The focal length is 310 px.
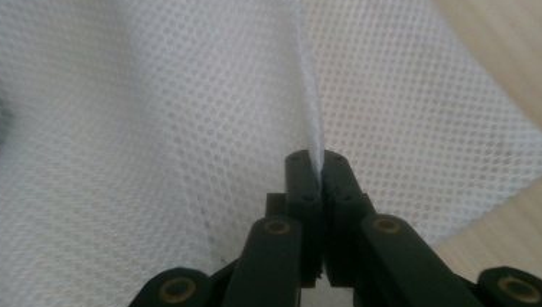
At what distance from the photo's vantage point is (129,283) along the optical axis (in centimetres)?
11.3

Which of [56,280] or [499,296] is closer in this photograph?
[499,296]

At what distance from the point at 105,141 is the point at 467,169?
15.9 cm

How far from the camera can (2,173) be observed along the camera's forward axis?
141 millimetres

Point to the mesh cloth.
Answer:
[123,126]

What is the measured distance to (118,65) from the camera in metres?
0.14

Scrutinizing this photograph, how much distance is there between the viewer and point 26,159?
0.14 m

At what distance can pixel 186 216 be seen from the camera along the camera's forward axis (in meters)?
0.12

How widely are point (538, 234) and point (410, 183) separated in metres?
0.06

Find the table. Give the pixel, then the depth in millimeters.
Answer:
(526, 46), 143 millimeters

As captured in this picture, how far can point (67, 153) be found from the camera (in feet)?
0.44

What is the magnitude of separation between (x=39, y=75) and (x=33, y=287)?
0.10 m

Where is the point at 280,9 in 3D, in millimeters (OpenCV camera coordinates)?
(4, -62, 135)

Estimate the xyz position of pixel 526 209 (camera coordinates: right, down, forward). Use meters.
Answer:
(0.114, 0.025, 0.134)

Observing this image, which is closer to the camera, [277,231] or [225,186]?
[277,231]

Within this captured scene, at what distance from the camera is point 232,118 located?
0.400 feet

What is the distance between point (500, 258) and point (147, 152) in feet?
0.52

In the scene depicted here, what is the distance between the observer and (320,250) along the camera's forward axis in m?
0.08

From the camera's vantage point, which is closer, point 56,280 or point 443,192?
point 56,280
